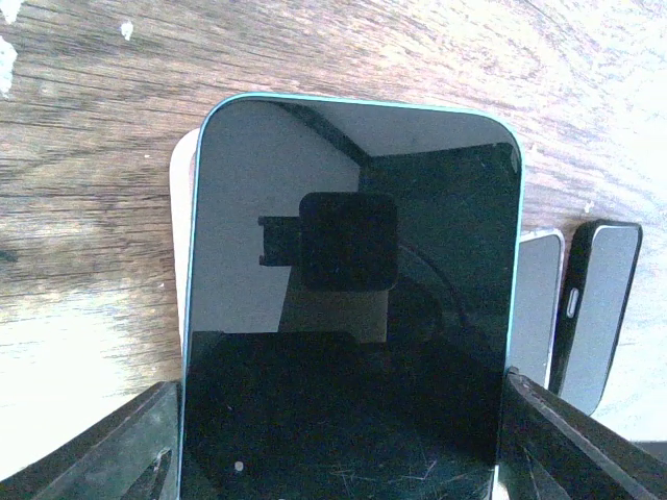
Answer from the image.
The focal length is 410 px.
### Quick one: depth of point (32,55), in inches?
4.0

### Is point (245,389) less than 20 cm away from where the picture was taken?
Yes.

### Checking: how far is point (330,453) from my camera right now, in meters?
0.089

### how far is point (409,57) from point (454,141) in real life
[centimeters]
9.1

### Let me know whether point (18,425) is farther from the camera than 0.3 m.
No.

